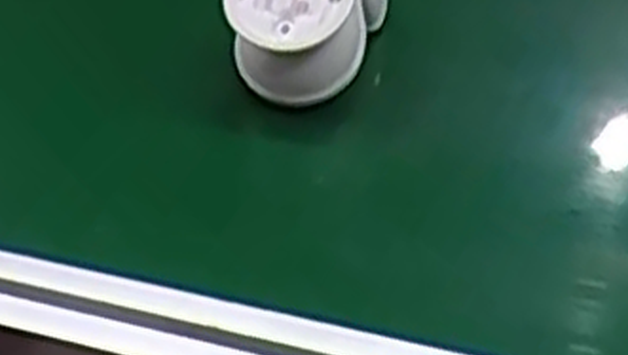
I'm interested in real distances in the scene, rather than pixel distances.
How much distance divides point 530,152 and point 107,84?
0.39 meters

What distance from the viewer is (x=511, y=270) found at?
1156 mm

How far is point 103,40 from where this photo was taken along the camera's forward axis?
41.44 inches

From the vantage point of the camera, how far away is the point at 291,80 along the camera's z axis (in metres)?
0.55

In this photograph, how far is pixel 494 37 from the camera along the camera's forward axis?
0.95m

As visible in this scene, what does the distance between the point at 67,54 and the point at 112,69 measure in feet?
0.15

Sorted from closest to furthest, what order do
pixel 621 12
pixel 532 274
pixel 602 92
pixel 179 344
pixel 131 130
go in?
pixel 179 344 → pixel 621 12 → pixel 602 92 → pixel 131 130 → pixel 532 274

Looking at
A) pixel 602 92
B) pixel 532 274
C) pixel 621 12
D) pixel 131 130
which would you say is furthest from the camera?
pixel 532 274

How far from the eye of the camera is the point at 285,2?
1.793 ft

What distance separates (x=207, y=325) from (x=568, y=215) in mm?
672

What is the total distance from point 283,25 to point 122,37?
22.24 inches

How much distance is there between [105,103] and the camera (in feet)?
3.57

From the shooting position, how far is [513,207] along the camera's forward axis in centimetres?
109.6

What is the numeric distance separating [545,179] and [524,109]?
86mm

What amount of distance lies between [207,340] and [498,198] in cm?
67.6

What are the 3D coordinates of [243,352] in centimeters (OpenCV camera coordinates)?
(-2.6, 6.5, 42.3)

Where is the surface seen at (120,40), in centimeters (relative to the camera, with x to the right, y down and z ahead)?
(-18.2, -12.9, 106.6)

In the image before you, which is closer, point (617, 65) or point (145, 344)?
point (145, 344)

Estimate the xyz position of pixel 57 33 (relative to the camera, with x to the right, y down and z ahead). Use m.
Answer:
(-0.244, -0.137, 1.074)

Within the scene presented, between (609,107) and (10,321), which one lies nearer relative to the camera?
(10,321)

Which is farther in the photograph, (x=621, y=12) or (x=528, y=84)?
(x=528, y=84)

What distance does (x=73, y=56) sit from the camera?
1.07 meters

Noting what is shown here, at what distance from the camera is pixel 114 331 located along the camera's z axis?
0.43m
